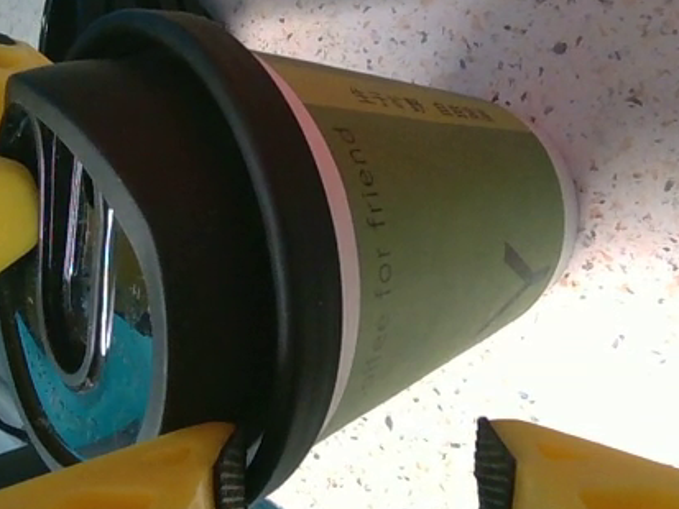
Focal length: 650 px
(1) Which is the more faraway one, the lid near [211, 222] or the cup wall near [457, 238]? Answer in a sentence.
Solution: It would be the cup wall.
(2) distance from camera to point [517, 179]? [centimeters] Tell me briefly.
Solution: About 14.1 cm from the camera.
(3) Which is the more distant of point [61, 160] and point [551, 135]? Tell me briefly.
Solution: Looks like point [551, 135].
